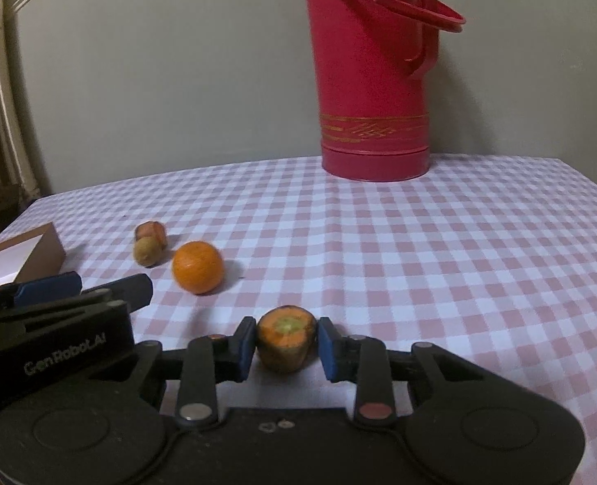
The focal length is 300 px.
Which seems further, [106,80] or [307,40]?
[106,80]

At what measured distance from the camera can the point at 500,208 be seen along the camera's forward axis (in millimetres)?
274

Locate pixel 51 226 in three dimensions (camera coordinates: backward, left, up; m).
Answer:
(-0.255, 0.270, 0.020)

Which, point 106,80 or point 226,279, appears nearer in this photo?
point 226,279

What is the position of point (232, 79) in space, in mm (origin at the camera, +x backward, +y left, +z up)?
(-440, 106, 265)

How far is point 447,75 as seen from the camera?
39.3 centimetres

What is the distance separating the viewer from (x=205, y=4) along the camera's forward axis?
1.214 feet

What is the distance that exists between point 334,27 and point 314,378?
0.338 metres

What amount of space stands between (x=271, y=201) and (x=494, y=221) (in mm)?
237

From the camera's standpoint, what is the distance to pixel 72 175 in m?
0.553

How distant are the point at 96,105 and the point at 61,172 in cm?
20.9

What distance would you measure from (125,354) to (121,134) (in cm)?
56.7

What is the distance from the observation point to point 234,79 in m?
0.440

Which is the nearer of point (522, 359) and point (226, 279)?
point (522, 359)

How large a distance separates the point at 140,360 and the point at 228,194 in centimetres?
30.6

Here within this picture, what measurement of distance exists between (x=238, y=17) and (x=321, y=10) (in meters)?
0.186

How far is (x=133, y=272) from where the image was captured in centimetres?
24.2

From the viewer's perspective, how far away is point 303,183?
0.370 metres

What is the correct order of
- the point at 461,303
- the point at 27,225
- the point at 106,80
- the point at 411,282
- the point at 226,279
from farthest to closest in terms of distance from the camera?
the point at 106,80
the point at 27,225
the point at 226,279
the point at 411,282
the point at 461,303

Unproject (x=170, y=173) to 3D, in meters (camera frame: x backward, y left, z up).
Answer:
(-0.481, 0.216, 0.119)

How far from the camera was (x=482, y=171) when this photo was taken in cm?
36.6

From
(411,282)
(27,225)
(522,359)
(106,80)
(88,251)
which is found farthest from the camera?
(106,80)

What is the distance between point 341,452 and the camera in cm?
4.5
